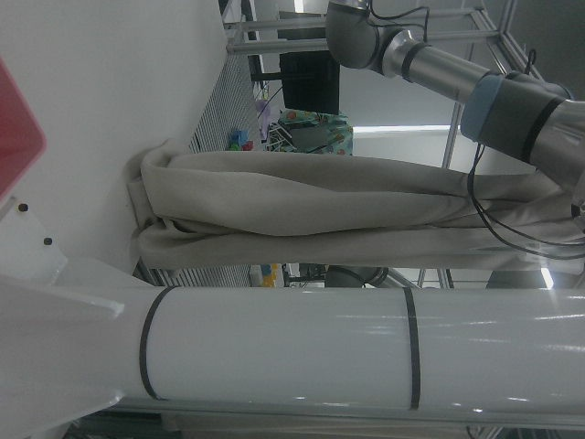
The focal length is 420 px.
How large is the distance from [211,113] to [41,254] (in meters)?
0.84

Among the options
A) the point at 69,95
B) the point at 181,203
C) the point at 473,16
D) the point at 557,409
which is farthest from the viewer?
the point at 473,16

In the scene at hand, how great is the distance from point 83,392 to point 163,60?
0.73 m

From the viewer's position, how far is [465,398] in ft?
1.26

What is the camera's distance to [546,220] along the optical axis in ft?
2.54

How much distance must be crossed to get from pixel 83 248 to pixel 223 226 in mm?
250

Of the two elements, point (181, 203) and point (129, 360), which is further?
point (181, 203)

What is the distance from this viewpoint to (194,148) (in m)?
1.12

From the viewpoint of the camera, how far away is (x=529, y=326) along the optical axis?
15.04 inches

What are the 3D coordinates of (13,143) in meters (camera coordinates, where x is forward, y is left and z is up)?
(0.397, 0.265, 0.070)

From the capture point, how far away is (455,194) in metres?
0.82

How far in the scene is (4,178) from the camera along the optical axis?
1.186 feet

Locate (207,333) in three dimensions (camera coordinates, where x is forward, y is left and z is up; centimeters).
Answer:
(41.1, 8.5, -11.3)

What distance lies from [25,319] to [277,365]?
26.7cm

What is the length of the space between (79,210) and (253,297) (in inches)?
13.56

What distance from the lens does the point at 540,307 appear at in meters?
0.40

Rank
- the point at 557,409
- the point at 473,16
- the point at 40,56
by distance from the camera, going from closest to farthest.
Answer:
1. the point at 557,409
2. the point at 40,56
3. the point at 473,16

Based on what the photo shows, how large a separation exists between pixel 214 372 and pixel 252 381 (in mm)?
38

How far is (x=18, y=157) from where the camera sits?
38.6 cm

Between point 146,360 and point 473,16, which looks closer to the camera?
point 146,360

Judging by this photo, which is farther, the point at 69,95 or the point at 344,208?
the point at 344,208

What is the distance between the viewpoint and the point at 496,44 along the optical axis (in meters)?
1.35

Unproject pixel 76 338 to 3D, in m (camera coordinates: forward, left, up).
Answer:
(0.422, 0.218, -0.121)
